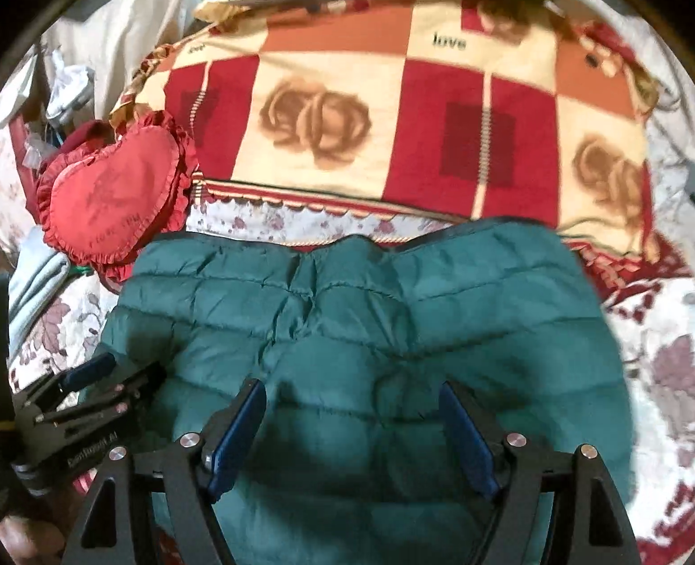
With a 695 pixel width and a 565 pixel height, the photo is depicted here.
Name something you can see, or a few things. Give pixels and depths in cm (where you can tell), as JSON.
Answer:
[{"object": "dark green quilted puffer jacket", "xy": [345, 307], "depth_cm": 16.6}, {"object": "red frilled heart cushion", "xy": [118, 203]}]

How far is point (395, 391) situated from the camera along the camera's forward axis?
0.431ft

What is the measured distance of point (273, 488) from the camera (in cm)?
9.5

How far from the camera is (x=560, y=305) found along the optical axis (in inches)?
5.24

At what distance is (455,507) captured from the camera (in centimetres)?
8.5

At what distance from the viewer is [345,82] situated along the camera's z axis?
1.211 feet

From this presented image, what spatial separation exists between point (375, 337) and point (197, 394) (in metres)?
0.109

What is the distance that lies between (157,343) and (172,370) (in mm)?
33

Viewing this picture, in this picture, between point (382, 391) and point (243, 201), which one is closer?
point (382, 391)

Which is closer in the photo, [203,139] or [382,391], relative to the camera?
[382,391]

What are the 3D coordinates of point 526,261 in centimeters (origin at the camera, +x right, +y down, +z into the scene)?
(12.1, -1.7, 15.9)

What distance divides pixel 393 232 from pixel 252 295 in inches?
11.27

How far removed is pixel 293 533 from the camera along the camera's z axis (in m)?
0.081

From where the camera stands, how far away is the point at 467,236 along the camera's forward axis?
0.629ft

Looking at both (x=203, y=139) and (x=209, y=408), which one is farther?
(x=203, y=139)

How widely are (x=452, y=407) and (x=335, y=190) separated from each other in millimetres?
377

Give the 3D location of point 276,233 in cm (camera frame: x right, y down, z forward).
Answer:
(-12.1, -8.5, 45.7)

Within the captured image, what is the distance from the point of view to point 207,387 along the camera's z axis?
13.4 cm
